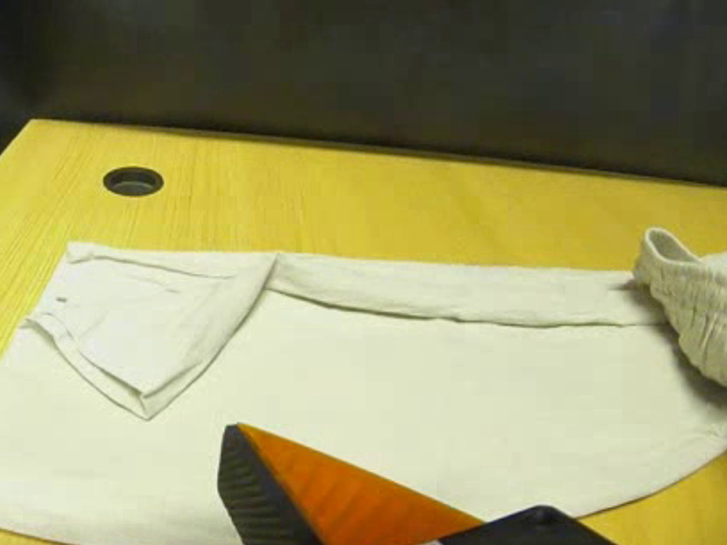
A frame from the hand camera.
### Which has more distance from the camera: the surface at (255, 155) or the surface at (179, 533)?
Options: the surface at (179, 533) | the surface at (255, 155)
the surface at (255, 155)

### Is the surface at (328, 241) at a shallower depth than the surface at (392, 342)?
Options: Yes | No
No

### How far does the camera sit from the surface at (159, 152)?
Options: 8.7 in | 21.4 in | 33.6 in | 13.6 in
21.4 in

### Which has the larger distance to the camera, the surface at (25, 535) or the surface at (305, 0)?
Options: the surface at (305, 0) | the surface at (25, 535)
the surface at (305, 0)

